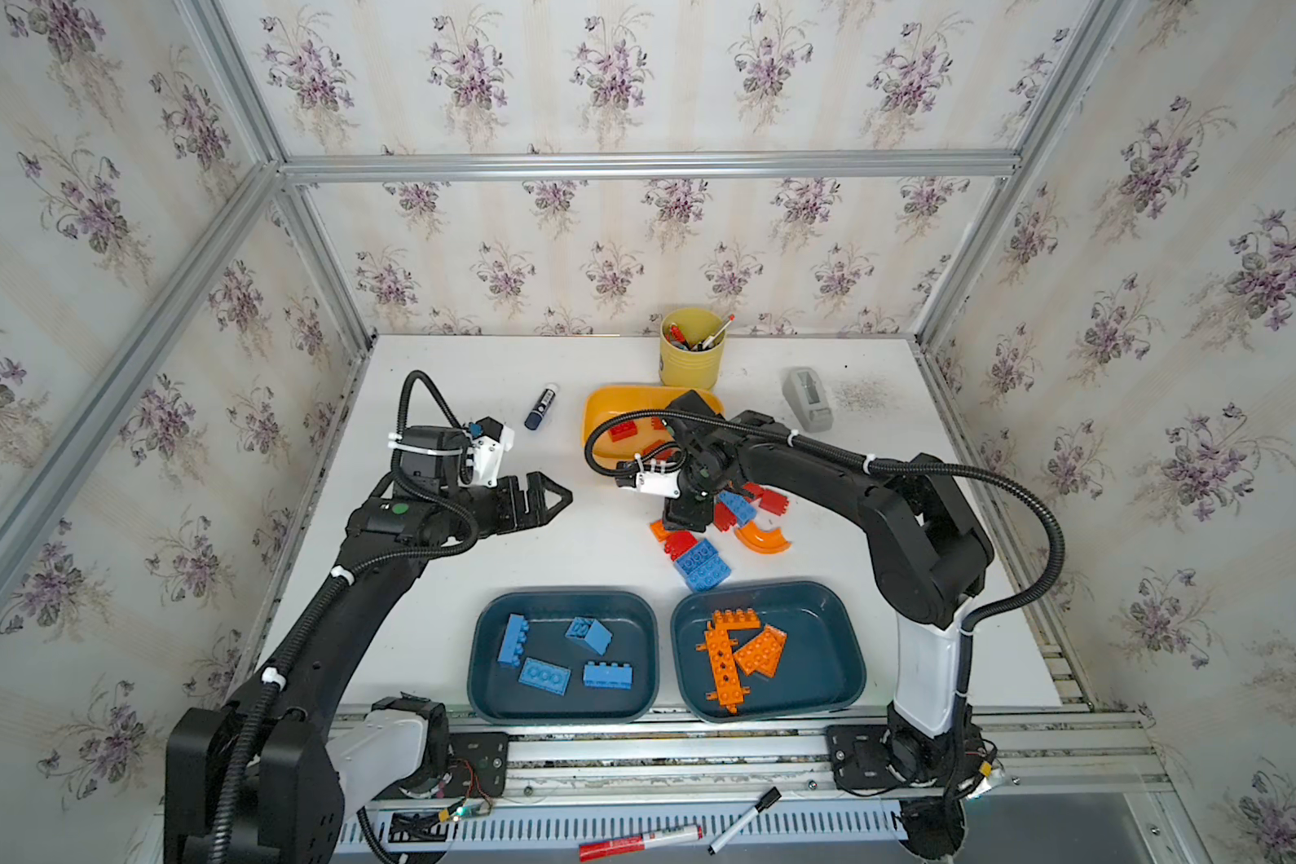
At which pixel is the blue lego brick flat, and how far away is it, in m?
(510, 650), 0.802 m
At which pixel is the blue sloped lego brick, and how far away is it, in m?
(593, 634), 0.823 m
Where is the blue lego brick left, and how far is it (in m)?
(534, 672), 0.806 m
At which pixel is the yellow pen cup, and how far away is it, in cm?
(693, 340), 110.1 cm
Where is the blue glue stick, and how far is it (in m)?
(541, 404), 1.099 m
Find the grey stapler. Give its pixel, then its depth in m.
(802, 385), 1.117 m
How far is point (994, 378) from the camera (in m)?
1.099
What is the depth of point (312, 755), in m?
0.390
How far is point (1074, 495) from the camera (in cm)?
90.7
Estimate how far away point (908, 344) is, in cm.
125.2
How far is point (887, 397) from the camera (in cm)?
115.4
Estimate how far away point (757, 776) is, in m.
0.736
